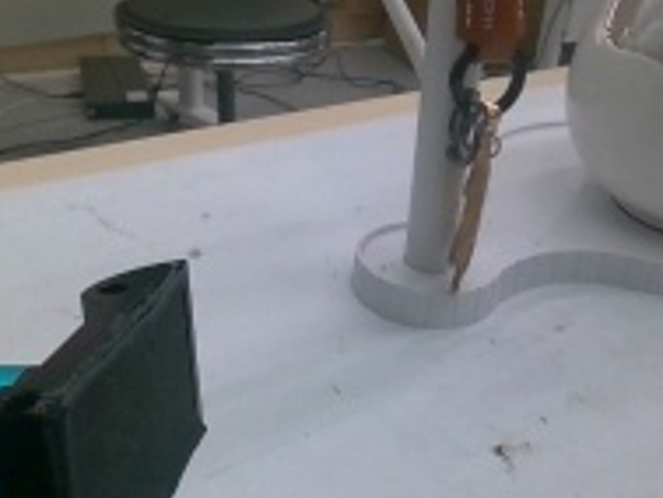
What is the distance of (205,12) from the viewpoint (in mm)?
1149

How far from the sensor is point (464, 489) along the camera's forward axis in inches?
8.40

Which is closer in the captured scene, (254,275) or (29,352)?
(29,352)

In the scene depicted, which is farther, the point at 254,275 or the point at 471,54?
the point at 254,275

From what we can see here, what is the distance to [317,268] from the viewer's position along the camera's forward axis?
0.316 m

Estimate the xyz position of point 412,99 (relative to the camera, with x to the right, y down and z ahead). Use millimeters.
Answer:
(54, -98, 508)

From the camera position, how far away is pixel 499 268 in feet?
0.974

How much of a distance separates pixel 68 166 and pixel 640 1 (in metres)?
0.280

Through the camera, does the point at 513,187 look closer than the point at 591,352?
No

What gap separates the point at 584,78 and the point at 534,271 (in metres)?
0.086

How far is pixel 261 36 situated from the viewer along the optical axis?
3.657ft

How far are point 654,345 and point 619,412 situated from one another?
47 millimetres

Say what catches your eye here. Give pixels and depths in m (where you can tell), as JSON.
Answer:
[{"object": "keyring", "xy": [478, 145]}, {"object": "white stand", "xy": [433, 106], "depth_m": 0.266}]

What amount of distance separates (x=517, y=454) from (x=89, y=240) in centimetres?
19.9

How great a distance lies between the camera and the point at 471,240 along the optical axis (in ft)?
0.903

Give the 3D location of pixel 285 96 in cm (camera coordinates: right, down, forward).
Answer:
(-13.2, -46.0, 237.6)

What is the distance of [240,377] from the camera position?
0.254 meters

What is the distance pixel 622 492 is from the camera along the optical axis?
0.214m
